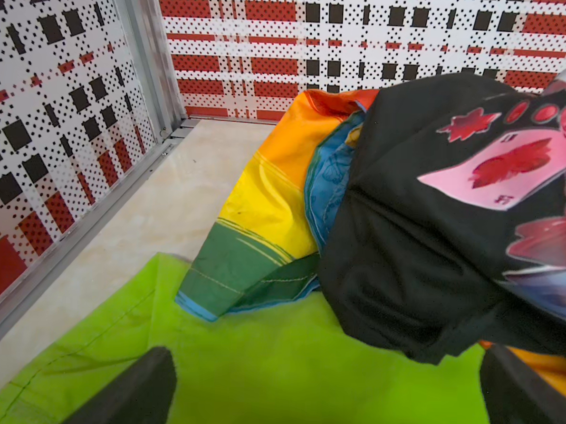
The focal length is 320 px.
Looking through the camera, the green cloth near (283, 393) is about 181 mm away.
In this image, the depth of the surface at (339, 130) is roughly 226 mm.
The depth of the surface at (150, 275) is 266 mm.
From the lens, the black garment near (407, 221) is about 150 mm away.
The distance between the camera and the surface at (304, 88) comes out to 469 mm.
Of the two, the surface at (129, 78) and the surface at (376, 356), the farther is the surface at (129, 78).
